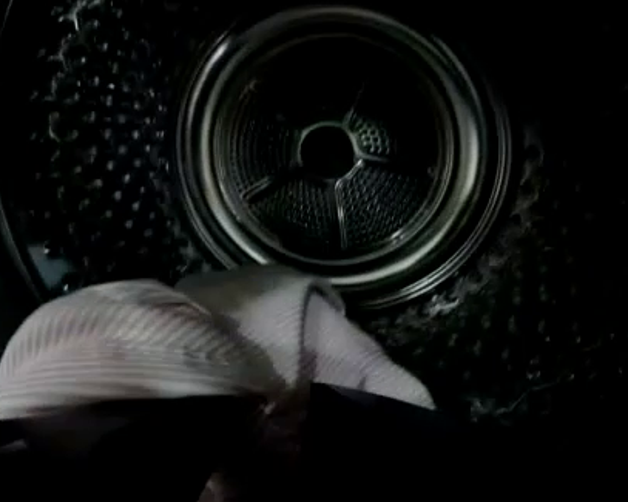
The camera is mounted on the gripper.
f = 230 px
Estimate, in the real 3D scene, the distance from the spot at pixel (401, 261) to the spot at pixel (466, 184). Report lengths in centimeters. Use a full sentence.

The straight-line distance between the spot at pixel (401, 261) and the spot at pixel (466, 184) is 16 centimeters.

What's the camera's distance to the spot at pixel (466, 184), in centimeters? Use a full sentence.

The camera sees the spot at pixel (466, 184) at a depth of 34 centimeters.

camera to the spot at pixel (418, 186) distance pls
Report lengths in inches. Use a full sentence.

The spot at pixel (418, 186) sits 14 inches from the camera.

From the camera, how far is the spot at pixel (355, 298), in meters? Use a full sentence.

The distance from the camera to the spot at pixel (355, 298) is 0.39 meters.

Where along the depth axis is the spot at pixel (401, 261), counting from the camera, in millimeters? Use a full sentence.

In camera coordinates, the spot at pixel (401, 261) has a depth of 386 millimeters.

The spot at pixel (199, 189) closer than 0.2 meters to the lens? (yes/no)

no

